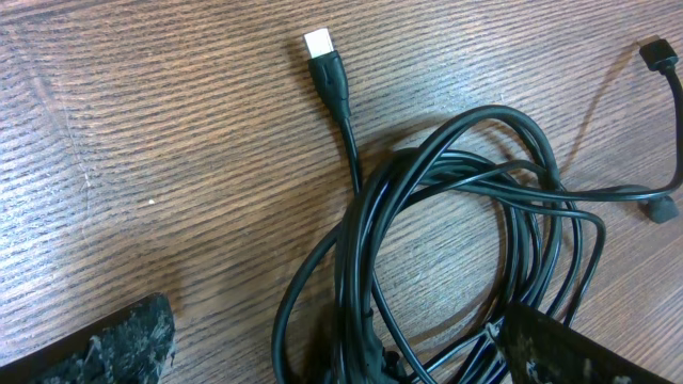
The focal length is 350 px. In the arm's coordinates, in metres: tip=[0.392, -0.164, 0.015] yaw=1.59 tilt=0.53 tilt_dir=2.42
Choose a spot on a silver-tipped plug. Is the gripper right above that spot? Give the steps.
Silver-tipped plug: pixel (319, 48)
Where the gripper would land: (309, 283)
Offset right in the image ≈ 0.001 m
Offset up in the image ≈ 0.078 m
Image right, in the arm's axes = (cos(yaw), sin(yaw)) = (cos(1.59), sin(1.59)) = (-0.019, 1.000)
Image up, in the arm's axes = (-sin(yaw), cos(yaw)) = (-1.000, -0.019)
Move = offset right × image right + offset up × image up = 0.001 × (-0.019, 1.000) + 0.078 × (-1.000, -0.019) = (-0.078, 0.000) m
Target = tip + move = (0.392, -0.164) + (-0.078, 0.000) = (0.314, -0.164) m
Length of the move = √((-0.078)² + 0.000²) = 0.078 m
Lined up (within 0.02 m)? 0.078 ≥ 0.02, so no
